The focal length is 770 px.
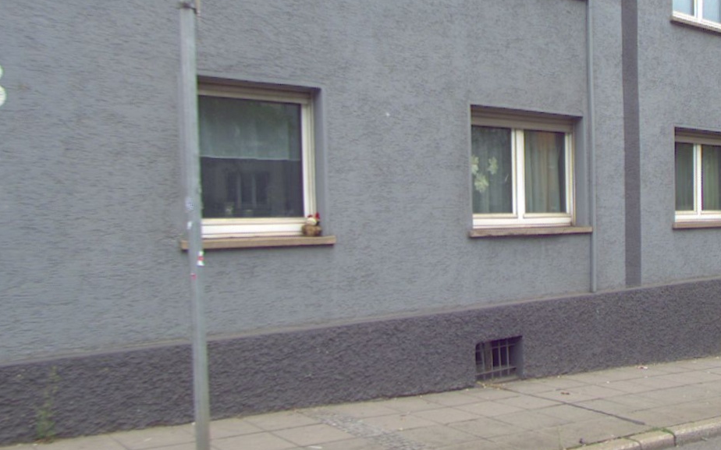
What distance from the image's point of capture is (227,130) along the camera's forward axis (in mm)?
6861

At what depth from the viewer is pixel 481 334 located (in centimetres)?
783

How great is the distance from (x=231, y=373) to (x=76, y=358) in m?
1.17

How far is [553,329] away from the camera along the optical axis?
332 inches

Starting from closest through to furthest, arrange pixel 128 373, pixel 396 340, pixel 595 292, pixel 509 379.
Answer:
1. pixel 128 373
2. pixel 396 340
3. pixel 509 379
4. pixel 595 292

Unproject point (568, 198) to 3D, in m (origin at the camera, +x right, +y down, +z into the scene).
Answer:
(2.48, -0.30, 9.02)

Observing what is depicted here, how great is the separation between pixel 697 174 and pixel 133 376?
810cm

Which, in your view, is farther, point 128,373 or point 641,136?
point 641,136

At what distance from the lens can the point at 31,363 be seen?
215 inches

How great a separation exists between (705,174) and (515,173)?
160 inches

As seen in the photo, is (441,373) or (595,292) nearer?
(441,373)

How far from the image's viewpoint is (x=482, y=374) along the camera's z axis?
8.03m

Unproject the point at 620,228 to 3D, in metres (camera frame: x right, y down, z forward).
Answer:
(3.18, 0.03, 9.20)

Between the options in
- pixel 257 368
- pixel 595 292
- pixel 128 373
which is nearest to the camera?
pixel 128 373

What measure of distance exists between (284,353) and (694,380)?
4.58 meters

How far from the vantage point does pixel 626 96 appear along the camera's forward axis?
9.32m

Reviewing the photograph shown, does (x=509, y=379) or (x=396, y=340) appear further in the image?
(x=509, y=379)

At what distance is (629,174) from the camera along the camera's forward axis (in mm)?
9304

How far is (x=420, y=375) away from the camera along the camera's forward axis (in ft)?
24.2

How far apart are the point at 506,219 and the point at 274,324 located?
3.10 meters

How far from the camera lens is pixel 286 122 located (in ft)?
23.3

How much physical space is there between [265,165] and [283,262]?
3034 mm

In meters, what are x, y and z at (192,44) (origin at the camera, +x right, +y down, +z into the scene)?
(-0.88, -0.92, 4.28)
